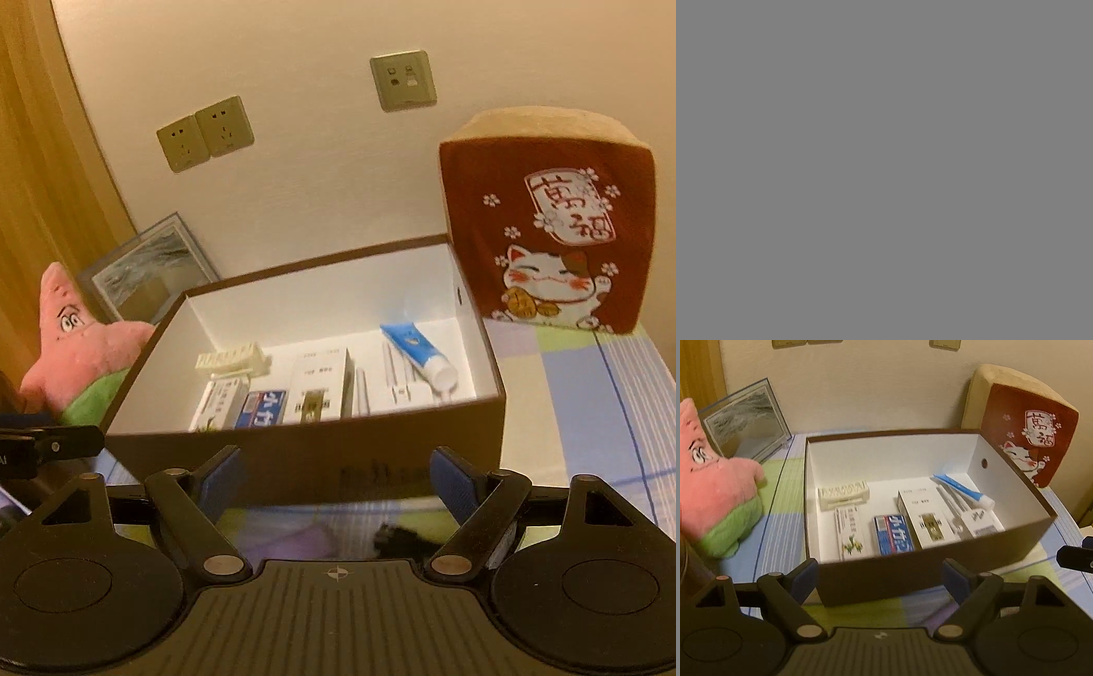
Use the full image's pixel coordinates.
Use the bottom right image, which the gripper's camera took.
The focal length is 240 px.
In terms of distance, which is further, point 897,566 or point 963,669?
point 897,566

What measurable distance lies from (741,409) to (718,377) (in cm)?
12.7

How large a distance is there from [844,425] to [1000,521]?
1.501 feet

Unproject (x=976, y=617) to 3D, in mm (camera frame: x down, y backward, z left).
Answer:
(34, -67, -29)

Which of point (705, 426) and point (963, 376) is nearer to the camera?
point (705, 426)

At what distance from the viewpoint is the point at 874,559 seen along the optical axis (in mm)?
228

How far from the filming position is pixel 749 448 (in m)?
0.460

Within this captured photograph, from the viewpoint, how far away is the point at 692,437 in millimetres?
263

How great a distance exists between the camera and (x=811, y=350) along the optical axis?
0.458 meters

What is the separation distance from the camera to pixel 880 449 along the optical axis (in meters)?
0.427

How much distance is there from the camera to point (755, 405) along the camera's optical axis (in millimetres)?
451

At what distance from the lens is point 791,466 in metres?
0.506

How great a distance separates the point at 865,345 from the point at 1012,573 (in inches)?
22.61

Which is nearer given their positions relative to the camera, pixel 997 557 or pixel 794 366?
pixel 997 557

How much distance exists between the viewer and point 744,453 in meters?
0.451

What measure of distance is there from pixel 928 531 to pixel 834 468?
0.207 m

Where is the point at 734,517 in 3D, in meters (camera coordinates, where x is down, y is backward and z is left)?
(0.015, -0.295, 0.216)
